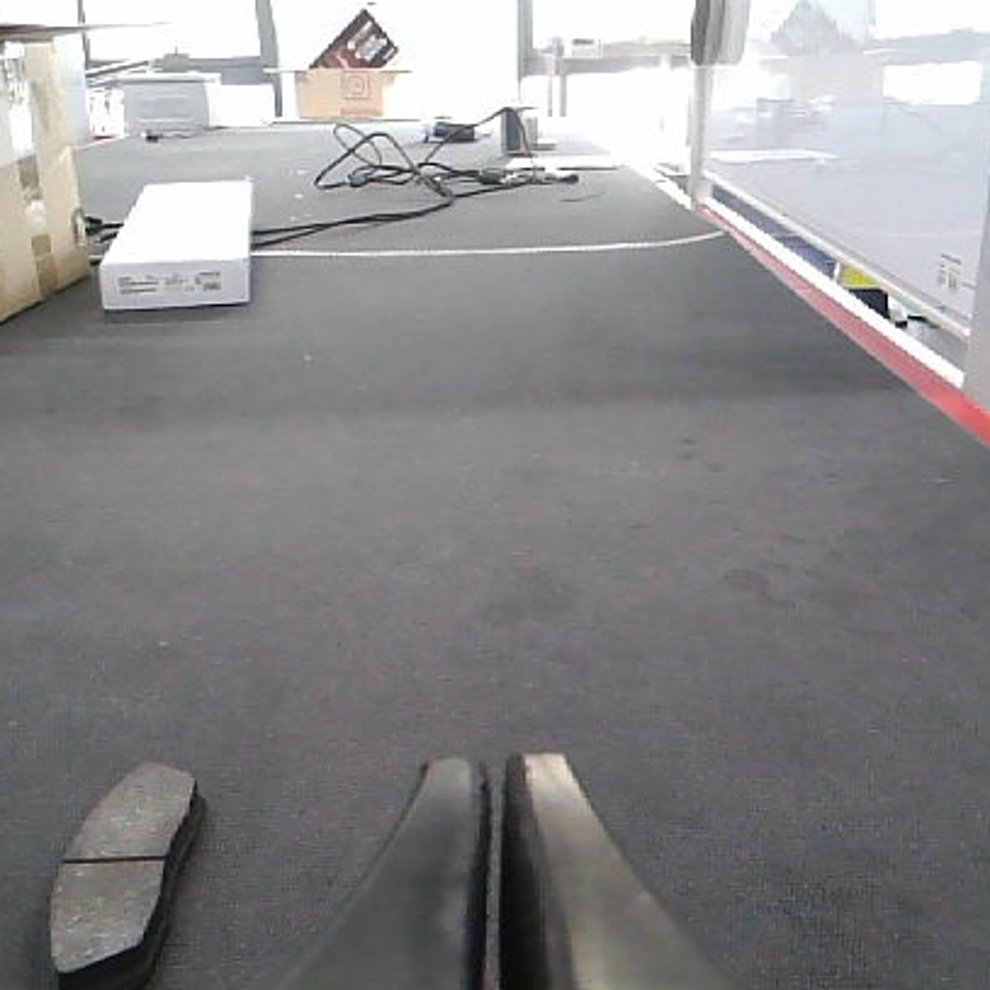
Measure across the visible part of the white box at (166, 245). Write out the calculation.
Actual size ≈ 14.3 cm
Edges: (111, 248), (249, 242)
Size in pixels = sqrt((249 - 111)^2 + (248 - 242)^2) = 138 px
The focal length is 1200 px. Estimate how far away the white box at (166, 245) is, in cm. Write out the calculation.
Distance = focal length * actual size / size in pixels = 1200 * 14.3 / 138 = 124.3 cm
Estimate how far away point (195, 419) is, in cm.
86.8
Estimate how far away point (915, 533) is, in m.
0.65
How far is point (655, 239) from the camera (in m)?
1.51
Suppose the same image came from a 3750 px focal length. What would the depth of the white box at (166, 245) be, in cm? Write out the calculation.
Distance = focal length * actual size / size in pixels = 3750 * 14.3 / 138 = 388.6 cm
